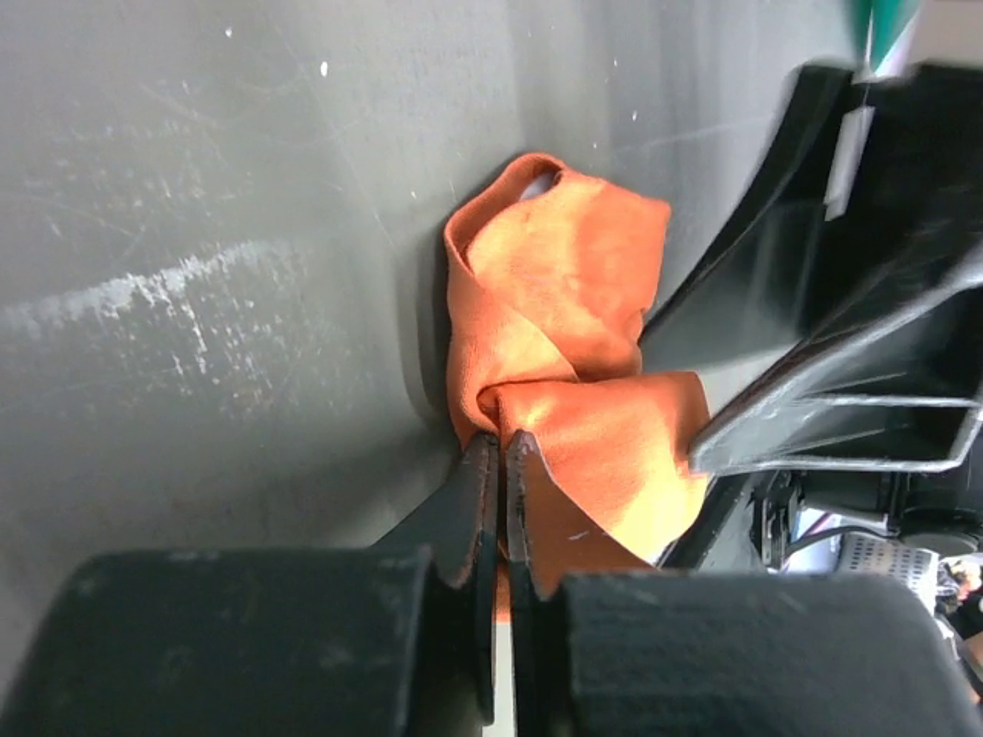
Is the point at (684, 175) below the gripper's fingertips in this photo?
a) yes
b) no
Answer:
b
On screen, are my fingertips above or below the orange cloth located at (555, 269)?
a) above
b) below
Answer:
b
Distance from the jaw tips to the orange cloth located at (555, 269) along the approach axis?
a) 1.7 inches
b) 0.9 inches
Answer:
a
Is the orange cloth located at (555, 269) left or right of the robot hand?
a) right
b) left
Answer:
a
